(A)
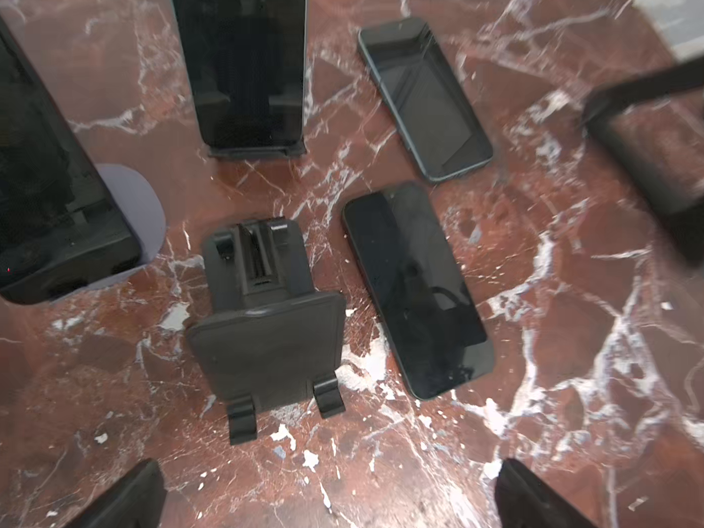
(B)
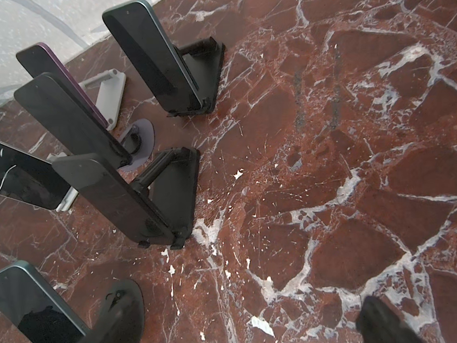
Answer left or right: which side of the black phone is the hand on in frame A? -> right
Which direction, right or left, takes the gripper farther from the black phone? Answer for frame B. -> right
